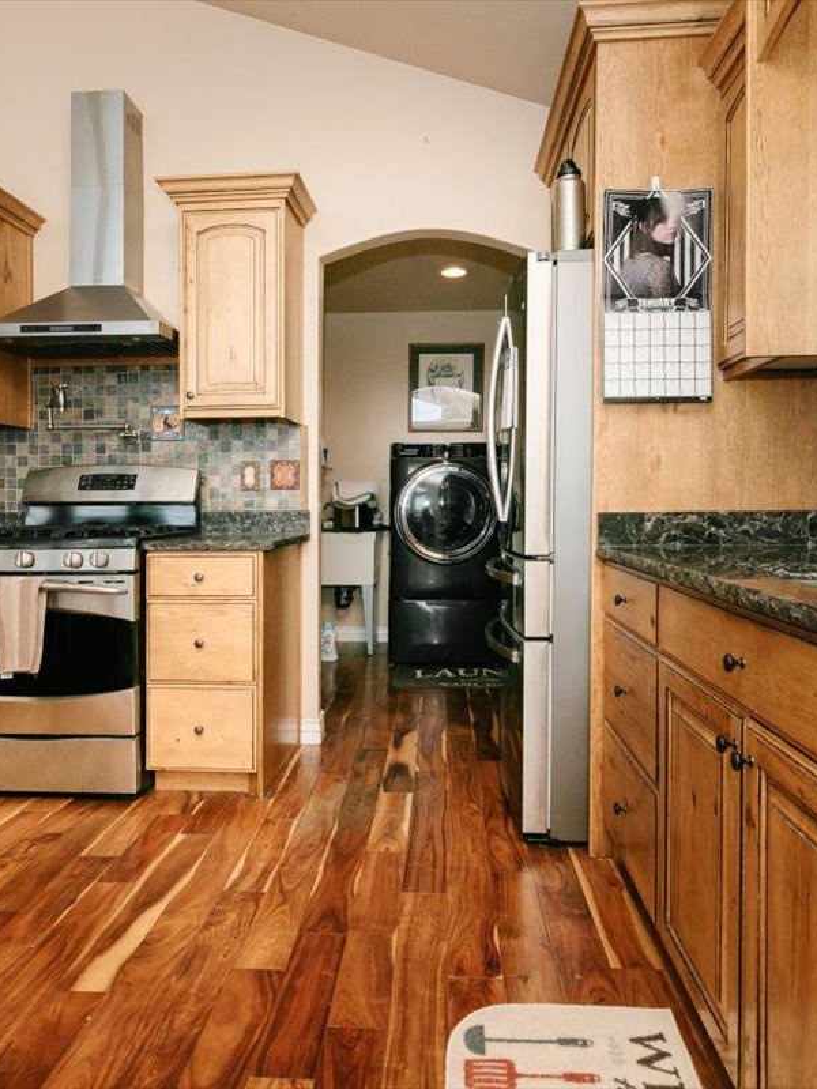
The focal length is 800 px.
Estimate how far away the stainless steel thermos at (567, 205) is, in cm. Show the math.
Edge pixels: (569, 158), (569, 252)
Real span across the view ≈ 28.0 cm
Span in the image = 252 - 158 = 94 px
Distance from the camera = focal length · real span / span in the image = 800 · 28.0 / 94 = 238.3 cm
